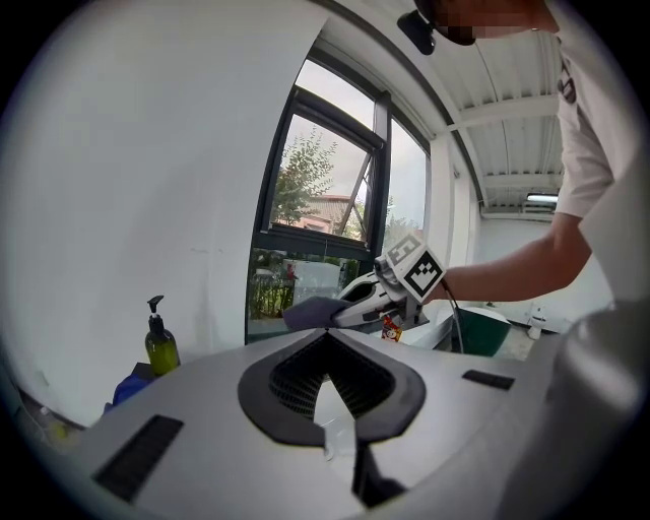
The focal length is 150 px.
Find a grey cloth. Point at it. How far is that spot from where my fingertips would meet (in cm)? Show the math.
Where the fingertips would meet: at (336, 326), depth ≈ 11.0 cm
Grey cloth: at (315, 313), depth ≈ 24.1 cm
Ahead = object depth − fingertip depth = 24.1 − 11.0 = 13.1 cm
Right of the fingertips ≈ -2.5 cm
Down from the fingertips ≈ 4.0 cm
Distance = √(ahead² + right² + down²) = √(13.1² + (-2.5)² + 4.0²) = 13.9 cm
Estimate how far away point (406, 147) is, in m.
1.356
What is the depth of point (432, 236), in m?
1.370
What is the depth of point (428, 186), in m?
1.652
